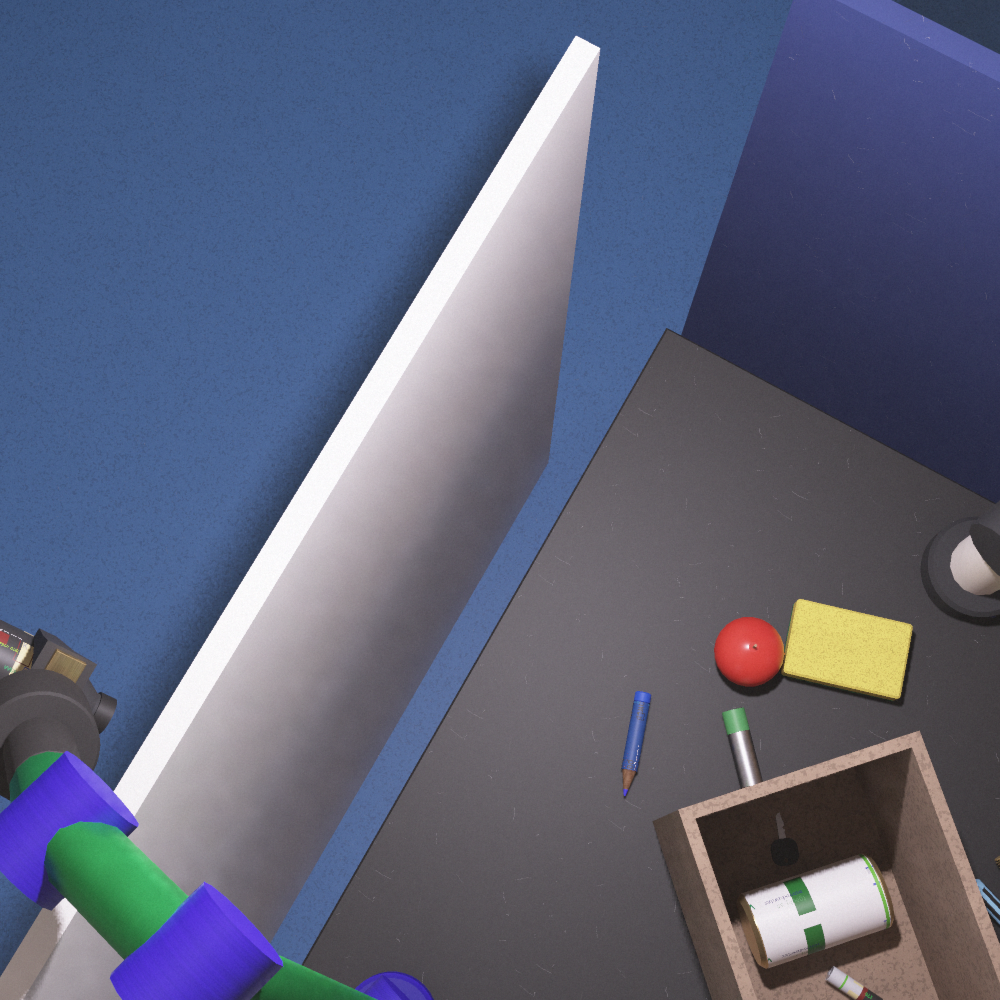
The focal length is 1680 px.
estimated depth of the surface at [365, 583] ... 146 cm
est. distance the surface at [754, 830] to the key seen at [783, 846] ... 3 cm
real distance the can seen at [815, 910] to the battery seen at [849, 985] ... 9 cm
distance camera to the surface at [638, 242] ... 246 cm
